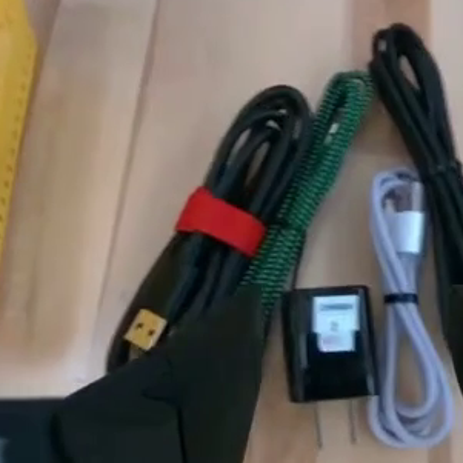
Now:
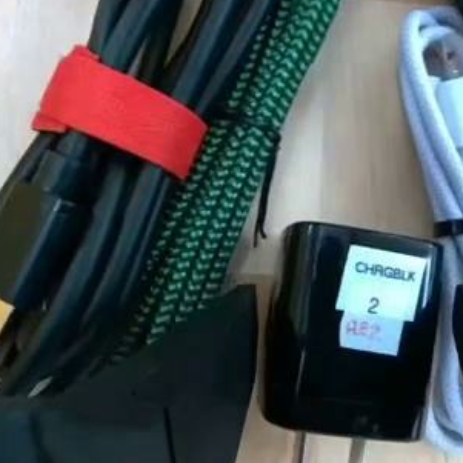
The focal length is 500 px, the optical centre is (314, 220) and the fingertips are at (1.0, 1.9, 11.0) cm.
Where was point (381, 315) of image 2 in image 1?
[339, 331]
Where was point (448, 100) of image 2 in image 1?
[394, 224]
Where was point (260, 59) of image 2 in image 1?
[296, 191]
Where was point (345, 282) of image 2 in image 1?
[316, 316]
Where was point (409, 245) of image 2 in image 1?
[348, 289]
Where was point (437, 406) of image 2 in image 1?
[380, 410]
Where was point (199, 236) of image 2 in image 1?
[259, 289]
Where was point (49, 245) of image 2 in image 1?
[184, 290]
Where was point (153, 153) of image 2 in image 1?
[236, 242]
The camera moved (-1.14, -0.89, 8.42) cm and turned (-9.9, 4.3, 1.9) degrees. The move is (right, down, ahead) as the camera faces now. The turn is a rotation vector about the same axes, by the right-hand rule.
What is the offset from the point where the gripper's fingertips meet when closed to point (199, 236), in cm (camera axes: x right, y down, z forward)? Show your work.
In image 1: (259, 289)
Lens distortion: small
Corrected for the turn = (259, 289) rotated by (9.9, -4.3, -1.9) degrees = (222, 205)
Disparity in y = 205 - 236 = -31 px
Pixels from centre = 205 - 220 = -15 px
Depth = (focal length * move down - pixels from centre * move ahead) / disparity = (500 * (-0.89) - (-15) * 8.42) / (-31) = (-445 - (-126.3)) / (-31) = -318.7 / (-31) = 10.3 cm
Right of the camera = (x - centre x) * depth / focal length = (199 - 314) * 10.3 / 500 = -2.4 cm
Down from the camera = (y - centre y) * depth / focal length = (236 - 220) * 10.3 / 500 = 0.3 cm
From the fingertips = (right, down, depth) - fingertips = (-2.4, 0.3, 10.3) - (1.0, 1.9, 11.0) = (-3.4, -1.6, -0.7) cm
Between the fingers? maybe
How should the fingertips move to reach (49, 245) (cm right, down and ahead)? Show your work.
In image 1: (184, 290)
Lens distortion: small
Corrected for the turn = (184, 290) rotated by (9.9, -4.3, -1.9) degrees = (146, 209)
Disparity in x = 146 - 49 = 97 px
Pixels from centre = 146 - 314 = -168 px
Depth = (focal length * move right - pixels from centre * move ahead) / disparity = (500 * (-1.14) - (-168) * 8.42) / 97 = (-570 - (-1414.56)) / 97 = 844.56 / 97 = 8.7 cm
Right of the camera = (x - centre x) * depth / focal length = (49 - 314) * 8.7 / 500 = -4.6 cm
Down from the camera = (y - centre y) * depth / focal length = (245 - 220) * 8.7 / 500 = 0.4 cm
From the fingertips = (right, down, depth) - fingertips = (-4.6, 0.4, 8.7) - (1.0, 1.9, 11.0) = (-5.6, -1.5, -2.3) cm
Between the fingers? no
